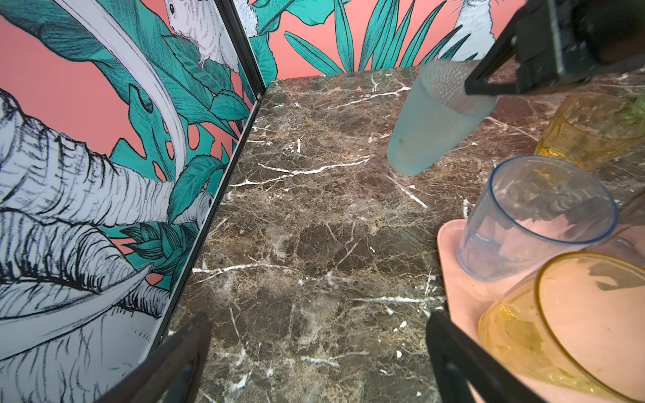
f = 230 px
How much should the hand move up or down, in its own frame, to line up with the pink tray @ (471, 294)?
down 14.1 cm
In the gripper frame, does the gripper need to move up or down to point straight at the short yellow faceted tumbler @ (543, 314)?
down
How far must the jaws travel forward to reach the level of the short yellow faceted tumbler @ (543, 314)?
3.6 cm
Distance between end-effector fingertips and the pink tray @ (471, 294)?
27.6 cm
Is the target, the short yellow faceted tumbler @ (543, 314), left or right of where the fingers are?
right
